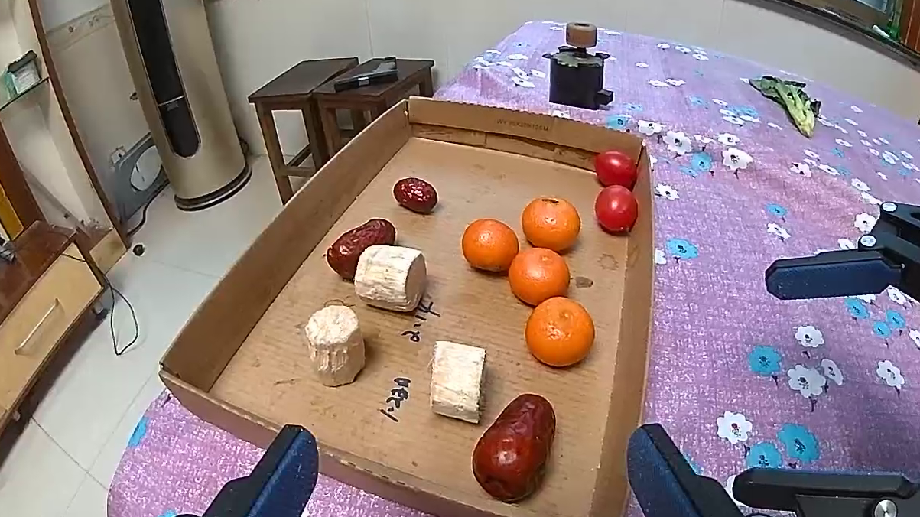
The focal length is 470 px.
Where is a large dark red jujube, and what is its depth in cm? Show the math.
Pixel: (515, 447)
Edge pixels: (480, 437), (549, 456)
Apparent size = sqrt((549 - 480)**2 + (456 - 437)**2) = 72 px
True size ~ 2.8 cm
Distance = focal length * true size / apparent size = 470 * 2.8 / 72 = 18.3 cm
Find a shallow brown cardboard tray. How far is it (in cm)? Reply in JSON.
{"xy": [637, 338], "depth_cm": 21.8}
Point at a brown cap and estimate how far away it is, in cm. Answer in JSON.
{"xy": [580, 35], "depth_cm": 42.1}
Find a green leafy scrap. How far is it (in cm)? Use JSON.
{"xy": [790, 102], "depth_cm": 48.5}
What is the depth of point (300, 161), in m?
1.671
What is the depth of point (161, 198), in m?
1.848
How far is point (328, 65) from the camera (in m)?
1.508
